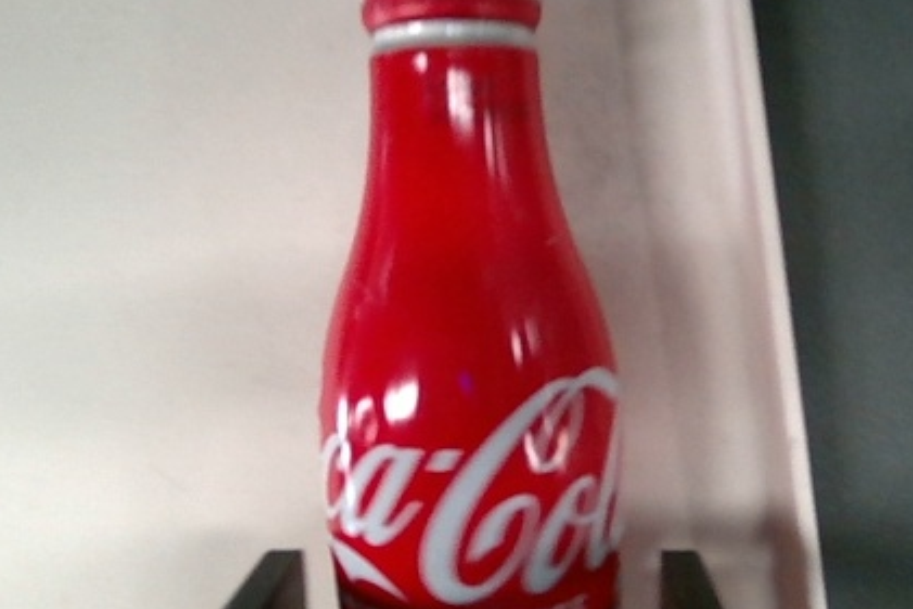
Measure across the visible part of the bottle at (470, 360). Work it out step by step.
Real span ≈ 4.7 cm
Edges: (323, 363), (612, 359)
Span in the image = sqrt((612 - 323)^2 + (363 - 359)^2) = 289 px
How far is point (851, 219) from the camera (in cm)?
16.1
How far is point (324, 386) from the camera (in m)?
0.138
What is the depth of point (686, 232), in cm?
16.7
